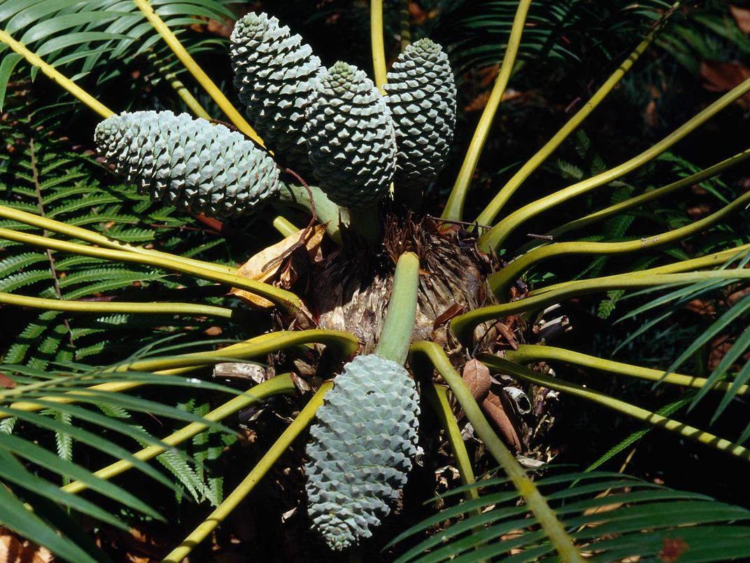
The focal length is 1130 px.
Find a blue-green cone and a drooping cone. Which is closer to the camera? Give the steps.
Blue-green cone: at (189, 162), depth: about 121.1 cm
Drooping cone: at (360, 449), depth: about 106.1 cm
Comparison: 106.1 < 121.1
Closer to the camera: drooping cone
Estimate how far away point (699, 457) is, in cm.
149.7
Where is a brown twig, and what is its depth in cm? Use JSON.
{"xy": [45, 232], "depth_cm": 148.6}
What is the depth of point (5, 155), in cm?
155.0
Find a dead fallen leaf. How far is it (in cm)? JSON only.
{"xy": [273, 269], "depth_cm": 129.5}
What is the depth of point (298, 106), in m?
1.26
